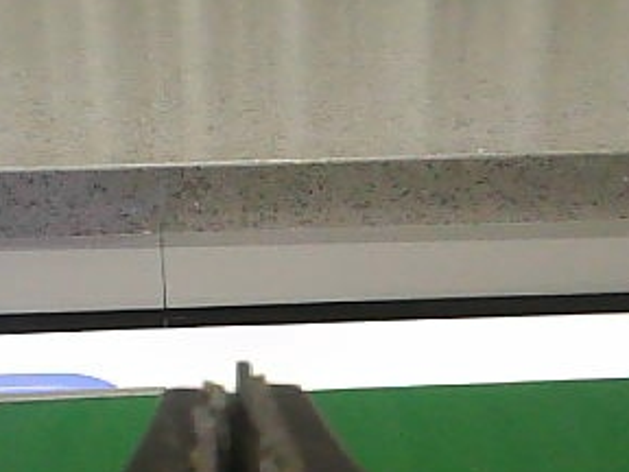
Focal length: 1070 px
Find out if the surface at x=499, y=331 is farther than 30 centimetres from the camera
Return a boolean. True
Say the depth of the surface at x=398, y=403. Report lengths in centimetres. 38.7
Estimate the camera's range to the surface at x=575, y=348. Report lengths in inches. 22.0
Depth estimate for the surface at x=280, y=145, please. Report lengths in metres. 0.577
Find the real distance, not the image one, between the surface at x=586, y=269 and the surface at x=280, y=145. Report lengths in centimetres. 17.9
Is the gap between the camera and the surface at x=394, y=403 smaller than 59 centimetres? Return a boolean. True
